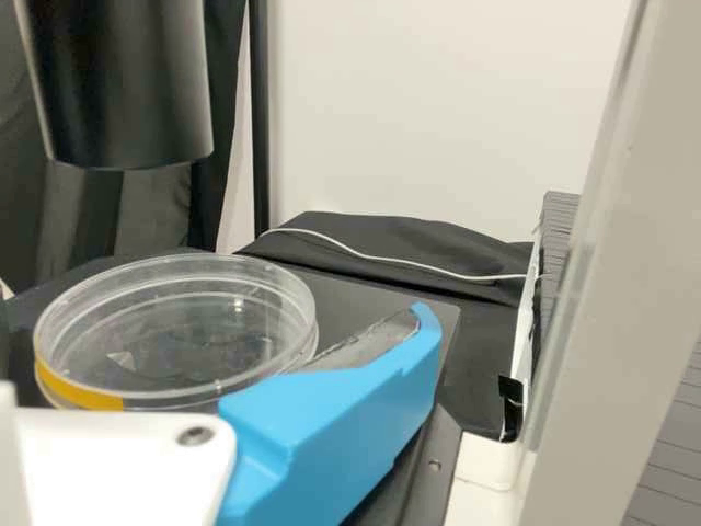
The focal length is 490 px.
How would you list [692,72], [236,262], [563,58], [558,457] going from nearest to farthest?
1. [692,72]
2. [558,457]
3. [236,262]
4. [563,58]

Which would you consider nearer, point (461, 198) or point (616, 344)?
point (616, 344)

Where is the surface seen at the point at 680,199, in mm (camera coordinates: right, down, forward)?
(57, -11, 85)

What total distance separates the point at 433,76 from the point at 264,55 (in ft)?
1.031

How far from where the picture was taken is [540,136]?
0.756m

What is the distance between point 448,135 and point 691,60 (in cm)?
75.8

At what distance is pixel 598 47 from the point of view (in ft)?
2.253

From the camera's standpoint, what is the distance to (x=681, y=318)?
92 mm

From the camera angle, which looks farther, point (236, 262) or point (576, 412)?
point (236, 262)

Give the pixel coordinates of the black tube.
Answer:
(119,88)

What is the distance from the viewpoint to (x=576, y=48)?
2.287 feet

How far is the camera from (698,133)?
81 millimetres

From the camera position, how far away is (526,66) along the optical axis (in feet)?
2.391

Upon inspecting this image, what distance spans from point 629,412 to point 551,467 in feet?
0.073

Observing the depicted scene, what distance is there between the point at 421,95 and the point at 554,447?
2.502 ft

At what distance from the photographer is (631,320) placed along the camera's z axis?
0.096m

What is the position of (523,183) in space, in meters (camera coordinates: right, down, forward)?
(0.275, -0.125, 0.788)

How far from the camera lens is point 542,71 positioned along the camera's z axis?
724 mm
